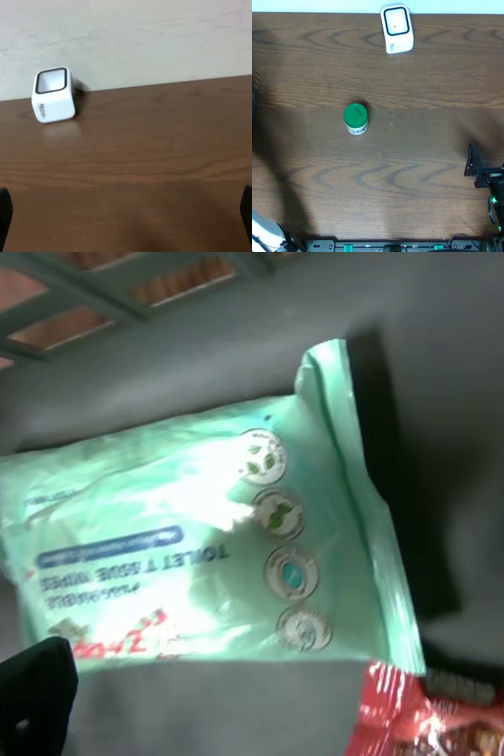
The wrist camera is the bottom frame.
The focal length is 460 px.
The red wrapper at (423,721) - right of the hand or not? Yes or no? Yes.
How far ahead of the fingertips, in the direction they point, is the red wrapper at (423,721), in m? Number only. 0.015
